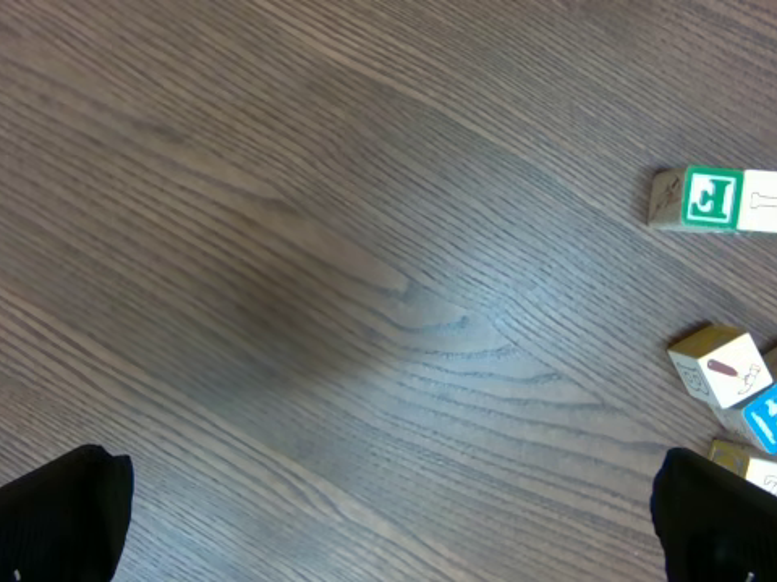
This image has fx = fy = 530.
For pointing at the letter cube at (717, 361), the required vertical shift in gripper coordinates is down.
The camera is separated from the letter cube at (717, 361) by 0.27 m.
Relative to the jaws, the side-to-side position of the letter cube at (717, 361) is 0.18 m to the right.
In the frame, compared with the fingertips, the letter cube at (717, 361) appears higher.
